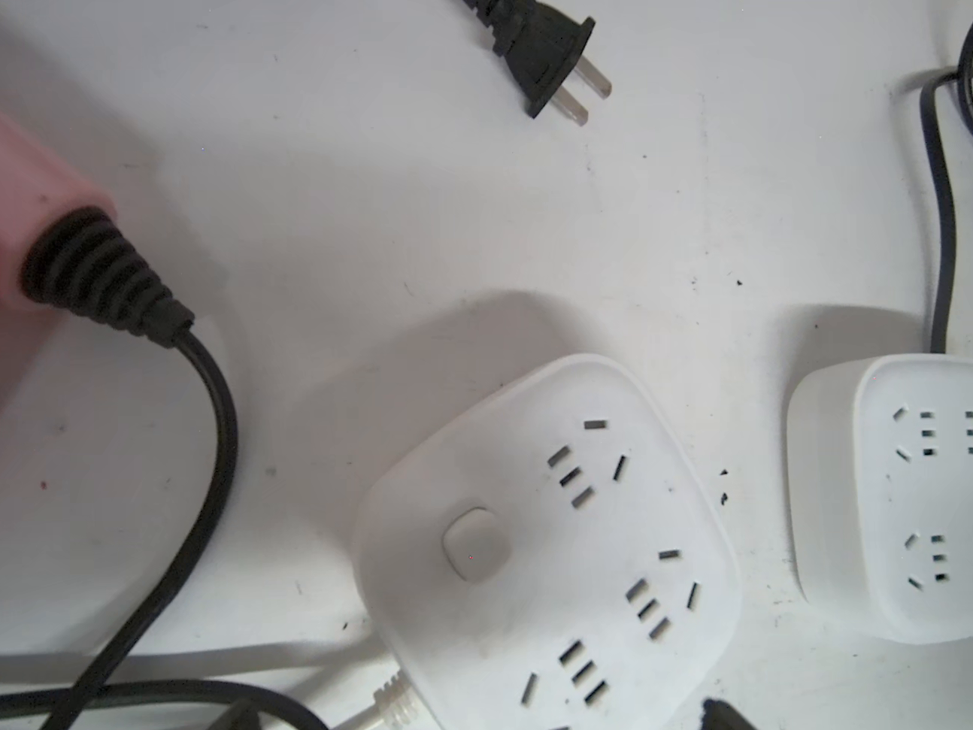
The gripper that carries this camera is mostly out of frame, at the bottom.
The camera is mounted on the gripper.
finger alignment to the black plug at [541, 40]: right 2.1cm and up 12.1cm
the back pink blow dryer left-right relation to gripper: left
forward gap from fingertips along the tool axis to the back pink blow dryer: 5.2cm
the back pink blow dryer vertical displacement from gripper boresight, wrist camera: up 7.9cm
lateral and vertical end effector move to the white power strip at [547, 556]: right 1.9cm and up 0.1cm
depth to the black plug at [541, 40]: 15.9cm
